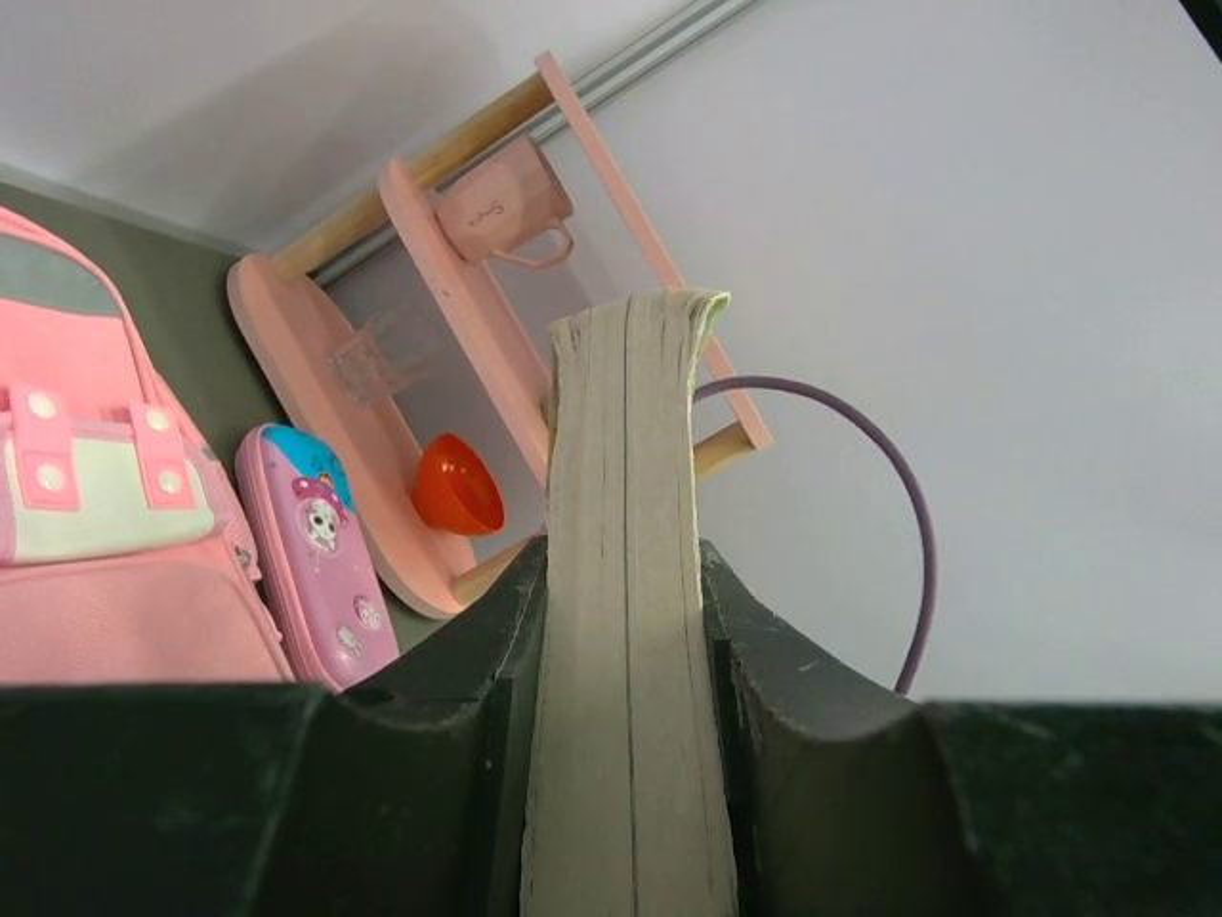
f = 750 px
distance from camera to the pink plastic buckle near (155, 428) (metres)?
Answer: Around 0.376m
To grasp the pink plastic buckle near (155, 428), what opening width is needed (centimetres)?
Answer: Around 2.4cm
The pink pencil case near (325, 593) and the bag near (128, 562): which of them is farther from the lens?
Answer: The pink pencil case
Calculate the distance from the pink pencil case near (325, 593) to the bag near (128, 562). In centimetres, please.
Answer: Around 19.8cm
